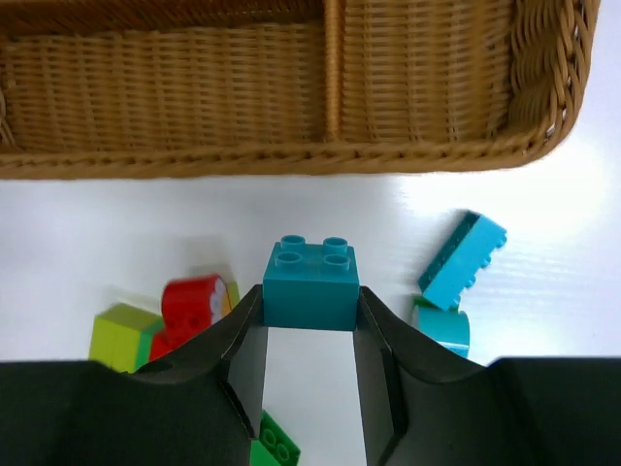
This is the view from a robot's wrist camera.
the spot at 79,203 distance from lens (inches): 11.9
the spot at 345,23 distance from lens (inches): 9.7
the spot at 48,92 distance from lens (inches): 11.1
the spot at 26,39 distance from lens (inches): 10.9
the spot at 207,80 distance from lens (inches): 10.5
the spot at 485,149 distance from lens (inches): 7.9
